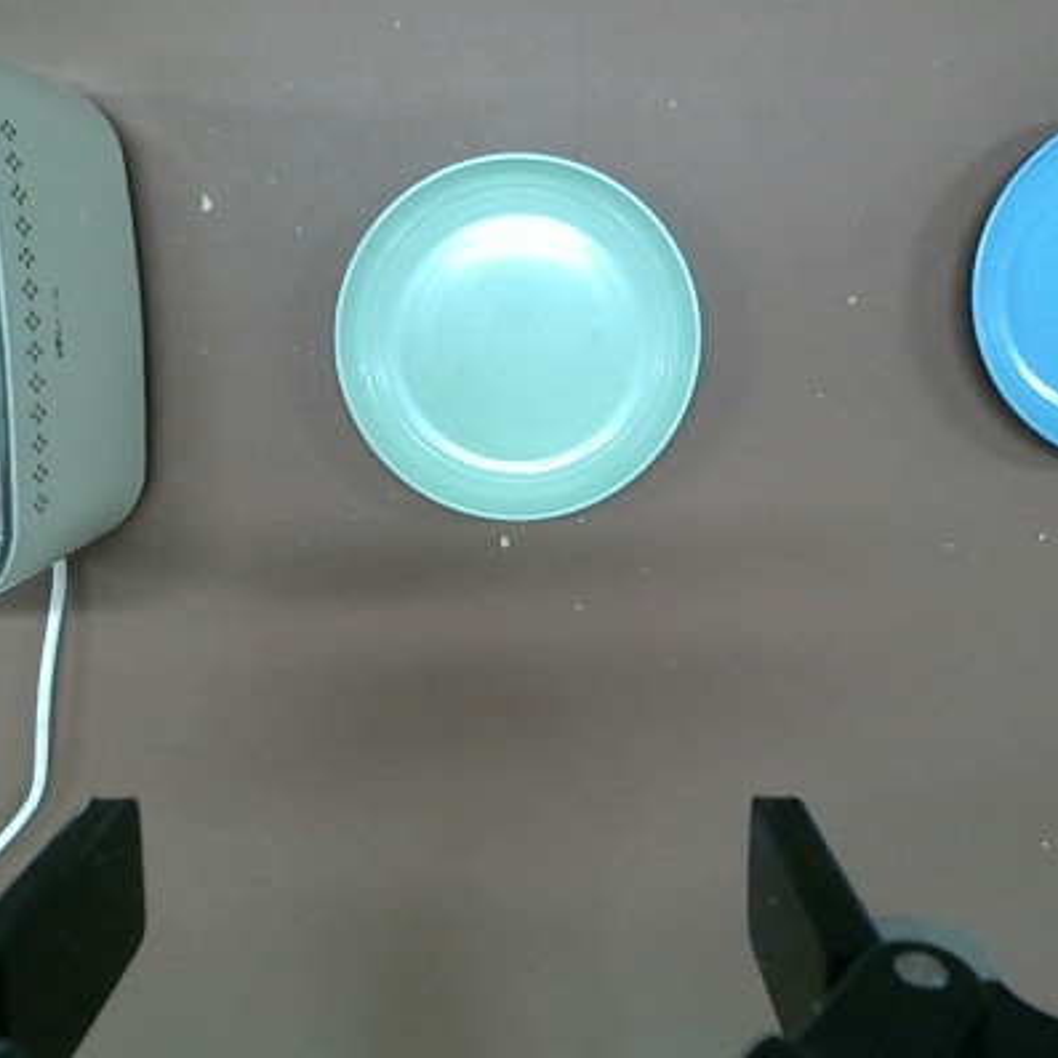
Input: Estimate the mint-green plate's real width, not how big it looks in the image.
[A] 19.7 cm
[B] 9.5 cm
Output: A
